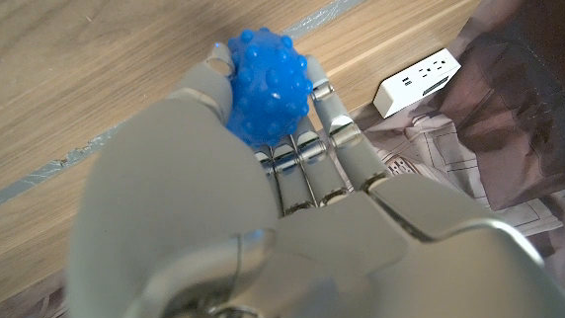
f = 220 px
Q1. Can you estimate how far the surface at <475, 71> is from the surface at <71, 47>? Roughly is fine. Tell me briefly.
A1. My estimate is 25 inches.

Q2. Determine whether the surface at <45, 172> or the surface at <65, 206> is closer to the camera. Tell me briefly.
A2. The surface at <45, 172>, by the look of it.

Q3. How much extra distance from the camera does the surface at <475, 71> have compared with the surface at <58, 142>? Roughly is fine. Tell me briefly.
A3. Around 9 inches deeper.

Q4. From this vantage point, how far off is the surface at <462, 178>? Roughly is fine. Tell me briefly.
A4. Around 16 inches.

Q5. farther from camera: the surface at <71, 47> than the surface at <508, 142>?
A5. no

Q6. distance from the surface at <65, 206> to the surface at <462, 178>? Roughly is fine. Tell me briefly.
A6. Roughly 26 inches in a straight line.

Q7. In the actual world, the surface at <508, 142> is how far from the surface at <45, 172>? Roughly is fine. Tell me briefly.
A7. The distance is about 29 inches.

